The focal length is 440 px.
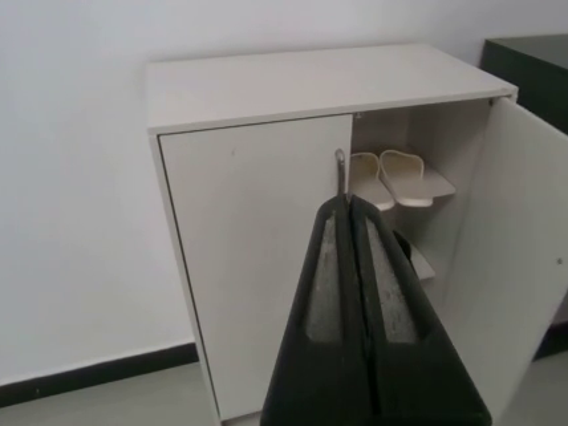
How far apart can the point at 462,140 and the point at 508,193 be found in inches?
4.92

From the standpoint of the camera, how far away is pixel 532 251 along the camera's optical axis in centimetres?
60.2

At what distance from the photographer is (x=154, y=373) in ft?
3.432

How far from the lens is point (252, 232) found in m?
0.579

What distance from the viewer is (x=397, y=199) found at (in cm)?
68.8

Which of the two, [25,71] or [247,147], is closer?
[247,147]

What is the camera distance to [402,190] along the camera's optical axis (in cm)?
71.1

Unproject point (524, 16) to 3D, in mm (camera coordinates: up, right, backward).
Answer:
(374, 459, -804)

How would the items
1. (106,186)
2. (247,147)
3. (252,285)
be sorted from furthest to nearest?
(106,186)
(252,285)
(247,147)

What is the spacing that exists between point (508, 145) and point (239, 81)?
38.2 cm

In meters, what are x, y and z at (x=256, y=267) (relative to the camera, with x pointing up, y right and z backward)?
(-0.077, -0.037, -0.615)

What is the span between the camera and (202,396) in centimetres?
100.0

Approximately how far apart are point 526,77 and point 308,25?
1.250ft

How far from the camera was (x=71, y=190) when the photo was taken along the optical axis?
2.531 ft

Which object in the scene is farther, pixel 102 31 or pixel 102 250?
pixel 102 250

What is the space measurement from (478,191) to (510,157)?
0.089 metres

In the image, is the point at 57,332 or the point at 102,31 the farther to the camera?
the point at 57,332

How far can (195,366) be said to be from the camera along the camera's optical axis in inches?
41.58

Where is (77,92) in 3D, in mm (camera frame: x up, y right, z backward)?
(184, -313, -692)

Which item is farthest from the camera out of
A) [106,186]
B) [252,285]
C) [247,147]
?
[106,186]

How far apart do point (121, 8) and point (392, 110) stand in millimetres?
490

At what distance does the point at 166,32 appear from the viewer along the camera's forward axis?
2.222 ft

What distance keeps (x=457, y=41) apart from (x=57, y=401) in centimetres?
113.6
